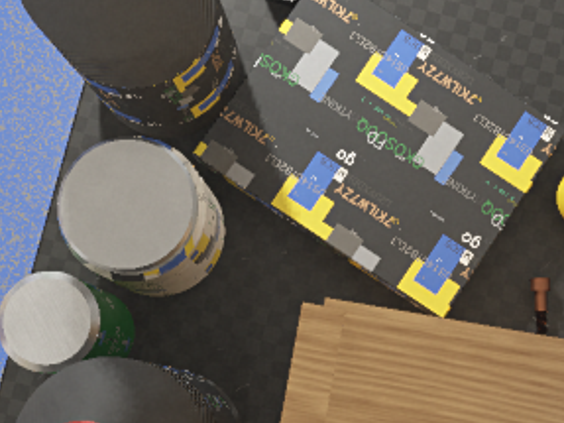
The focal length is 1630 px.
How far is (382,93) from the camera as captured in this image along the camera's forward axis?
98.3cm

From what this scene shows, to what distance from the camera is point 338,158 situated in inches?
38.55

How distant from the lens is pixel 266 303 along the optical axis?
1.001m

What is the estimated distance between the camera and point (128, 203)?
874mm

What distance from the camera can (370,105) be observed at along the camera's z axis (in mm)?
982

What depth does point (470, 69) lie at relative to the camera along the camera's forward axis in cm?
98.1

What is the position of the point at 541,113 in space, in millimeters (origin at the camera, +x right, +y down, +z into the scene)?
(156, -59, 976)

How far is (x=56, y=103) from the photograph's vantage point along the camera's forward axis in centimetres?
188.0

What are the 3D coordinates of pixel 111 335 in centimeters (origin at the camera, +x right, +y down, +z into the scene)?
(-9.3, 6.8, 91.4)

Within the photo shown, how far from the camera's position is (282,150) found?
0.982 metres

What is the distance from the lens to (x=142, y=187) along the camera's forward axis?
87.5cm
